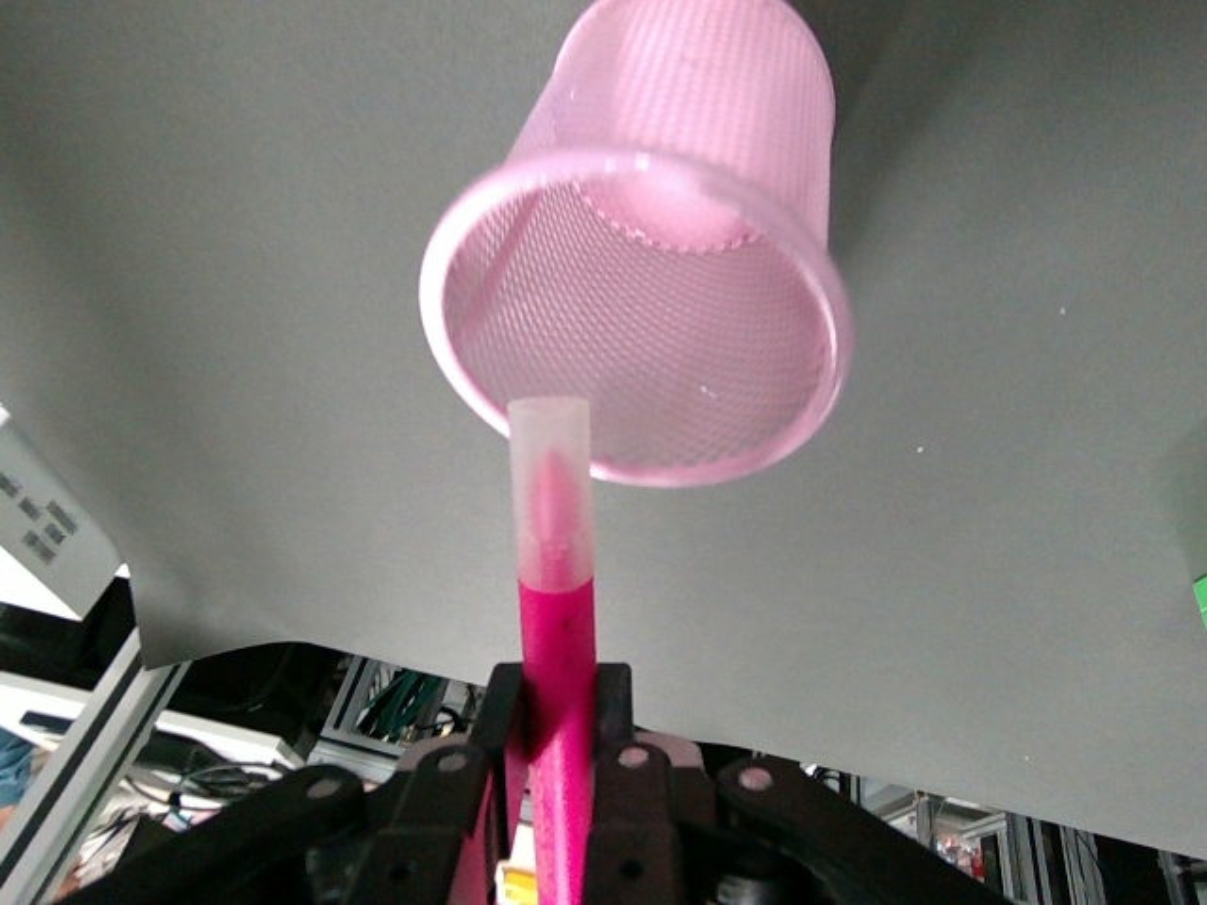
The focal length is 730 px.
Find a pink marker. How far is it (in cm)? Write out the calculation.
Location: (551, 428)
Opposite edges: (522, 653), (594, 648)
Apparent size = √((594 - 522)² + (653 - 648)²) = 72 px
True size ≈ 1.4 cm
Distance from the camera = focal length · true size / apparent size = 730 · 1.4 / 72 = 14.2 cm
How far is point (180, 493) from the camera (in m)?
0.46
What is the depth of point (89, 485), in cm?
47.7
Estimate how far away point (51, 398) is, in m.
0.40
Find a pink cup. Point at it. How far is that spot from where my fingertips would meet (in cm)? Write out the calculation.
Where the fingertips would meet: pixel (563, 736), depth ≈ 16.4 cm
Pink cup: pixel (638, 268), depth ≈ 22.2 cm
Ahead = object depth - fingertip depth = 22.2 - 16.4 = 5.8 cm
Right of the fingertips ≈ 1.9 cm
Down from the fingertips ≈ -12.1 cm
Distance = √(ahead² + right² + down²) = √(5.8² + 1.9² + (-12.1)²) = 13.6 cm
